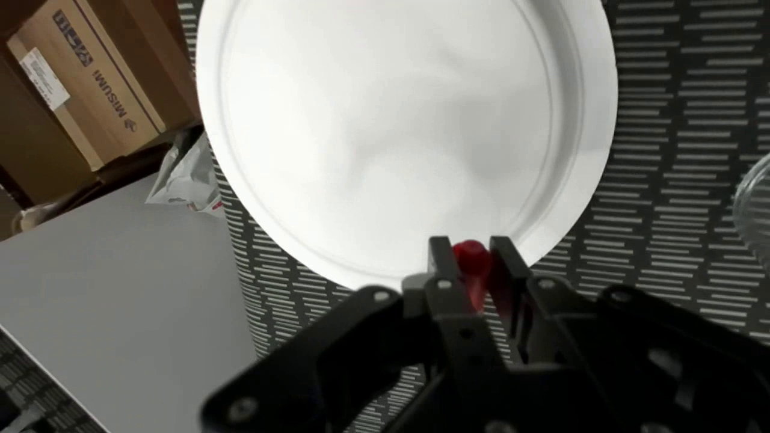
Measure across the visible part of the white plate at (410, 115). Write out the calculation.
Real span ≈ 25.8 cm
Edges: (212, 144), (609, 144)
Apparent span = 609 - 212 = 397 px
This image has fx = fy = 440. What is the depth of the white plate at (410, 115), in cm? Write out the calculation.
Depth = focal length × real span / apparent span = 440 × 25.8 / 397 = 28.6 cm
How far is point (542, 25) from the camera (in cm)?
22.3
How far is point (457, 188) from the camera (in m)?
0.28
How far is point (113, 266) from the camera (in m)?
0.81
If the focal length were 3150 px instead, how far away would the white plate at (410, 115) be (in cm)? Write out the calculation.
Depth = focal length × real span / apparent span = 3150 × 25.8 / 397 = 204.7 cm
